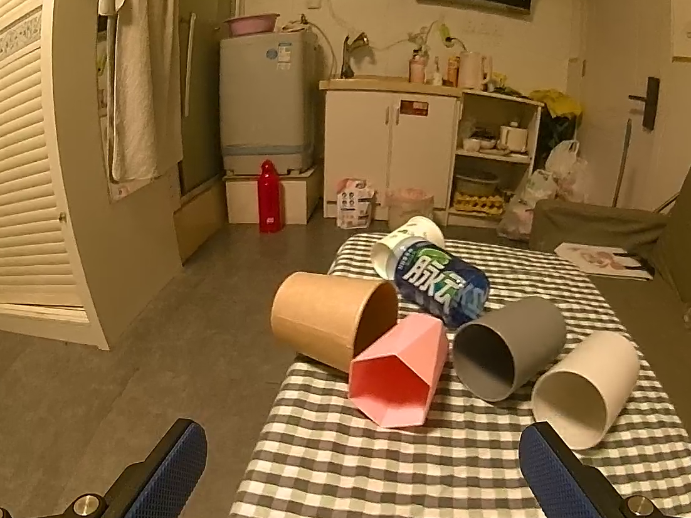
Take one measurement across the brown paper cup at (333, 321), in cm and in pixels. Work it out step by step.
True span: about 7.4 cm
Edges: (329, 365), (338, 276)
Span in pixels = sqrt((338 - 329)^2 + (365 - 276)^2) = 89 px
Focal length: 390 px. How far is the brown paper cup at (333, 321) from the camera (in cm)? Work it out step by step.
Distance from the camera = focal length * true span / span in pixels = 390 * 7.4 / 89 = 32.4 cm
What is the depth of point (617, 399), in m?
0.245
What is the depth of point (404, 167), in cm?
198.5
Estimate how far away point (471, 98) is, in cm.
192.8
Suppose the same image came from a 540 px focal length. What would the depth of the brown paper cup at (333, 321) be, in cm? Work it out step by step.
Distance from the camera = focal length * true span / span in pixels = 540 * 7.4 / 89 = 44.9 cm
